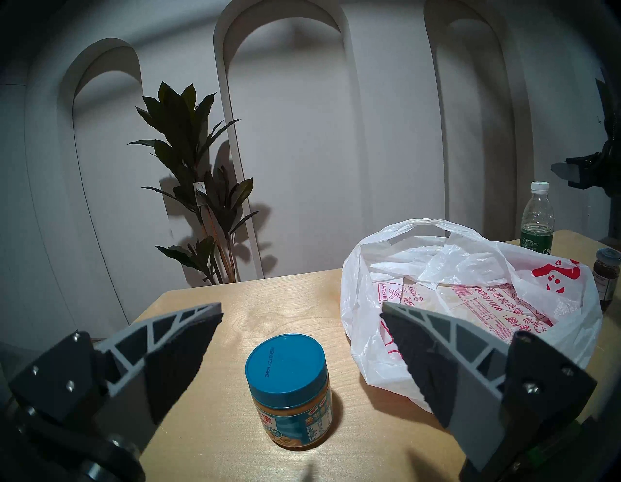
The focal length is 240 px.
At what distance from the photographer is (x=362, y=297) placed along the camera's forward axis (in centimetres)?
31.7

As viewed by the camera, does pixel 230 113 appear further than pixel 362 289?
Yes

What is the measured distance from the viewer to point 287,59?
4.599ft

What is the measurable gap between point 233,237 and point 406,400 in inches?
55.65

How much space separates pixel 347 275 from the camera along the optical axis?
0.40m

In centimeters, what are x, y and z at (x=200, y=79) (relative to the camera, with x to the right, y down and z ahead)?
(-61.6, -93.2, 124.4)

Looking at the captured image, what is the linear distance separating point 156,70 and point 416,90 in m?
1.58

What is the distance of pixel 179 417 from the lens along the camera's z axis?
24.6 cm

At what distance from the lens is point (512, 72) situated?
52.87 inches

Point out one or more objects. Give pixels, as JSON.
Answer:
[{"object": "small dark jar", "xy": [606, 282]}]

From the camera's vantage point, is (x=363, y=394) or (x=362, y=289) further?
(x=362, y=289)

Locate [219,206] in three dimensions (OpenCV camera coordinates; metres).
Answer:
(-0.496, -0.188, 1.328)

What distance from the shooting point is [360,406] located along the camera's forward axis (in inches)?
9.39

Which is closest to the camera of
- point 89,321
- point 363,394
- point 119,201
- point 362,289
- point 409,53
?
point 363,394

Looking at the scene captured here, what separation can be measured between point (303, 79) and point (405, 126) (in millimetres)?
721

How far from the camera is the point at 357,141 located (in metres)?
1.54

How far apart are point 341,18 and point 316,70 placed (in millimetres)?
356

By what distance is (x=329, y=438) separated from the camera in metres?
0.21
